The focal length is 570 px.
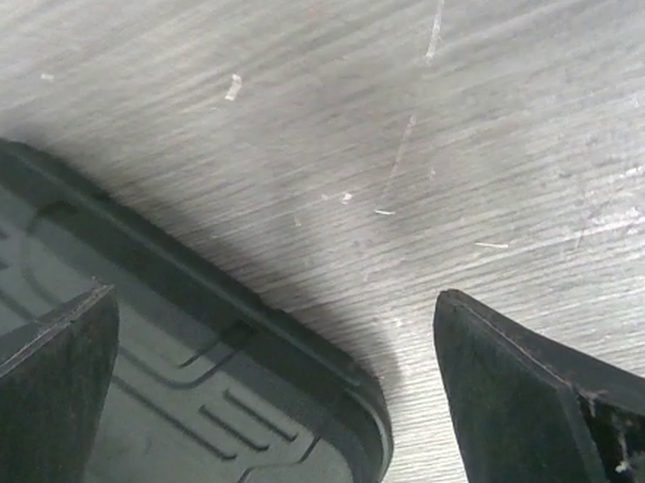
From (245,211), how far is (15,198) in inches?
3.91

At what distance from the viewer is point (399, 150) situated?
24.8 cm

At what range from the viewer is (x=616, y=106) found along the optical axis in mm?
227

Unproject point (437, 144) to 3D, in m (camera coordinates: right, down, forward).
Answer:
(0.048, -0.041, 0.244)

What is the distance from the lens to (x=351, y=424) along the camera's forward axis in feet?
0.713

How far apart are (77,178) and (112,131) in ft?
0.094

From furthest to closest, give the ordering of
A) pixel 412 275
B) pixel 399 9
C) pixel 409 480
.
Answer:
pixel 409 480 → pixel 412 275 → pixel 399 9

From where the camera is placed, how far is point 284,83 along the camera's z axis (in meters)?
0.252

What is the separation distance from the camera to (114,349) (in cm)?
14.6

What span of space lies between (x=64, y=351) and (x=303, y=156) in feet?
0.538

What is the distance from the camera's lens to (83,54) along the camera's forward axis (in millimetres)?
269

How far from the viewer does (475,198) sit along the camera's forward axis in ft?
0.806

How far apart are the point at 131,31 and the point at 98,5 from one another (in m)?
0.022

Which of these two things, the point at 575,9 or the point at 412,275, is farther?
the point at 412,275

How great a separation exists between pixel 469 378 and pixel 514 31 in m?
0.160

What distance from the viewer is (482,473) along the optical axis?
11.7 cm

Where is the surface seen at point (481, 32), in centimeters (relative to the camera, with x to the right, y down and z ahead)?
(6.3, -8.4, 23.1)

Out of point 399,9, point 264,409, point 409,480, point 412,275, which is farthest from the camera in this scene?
point 409,480

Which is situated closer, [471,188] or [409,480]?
[471,188]

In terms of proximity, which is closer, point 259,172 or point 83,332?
point 83,332

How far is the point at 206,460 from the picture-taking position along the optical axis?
22.3 cm

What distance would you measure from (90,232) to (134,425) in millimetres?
80

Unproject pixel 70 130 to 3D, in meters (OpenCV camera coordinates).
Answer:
(-0.127, -0.056, 0.280)
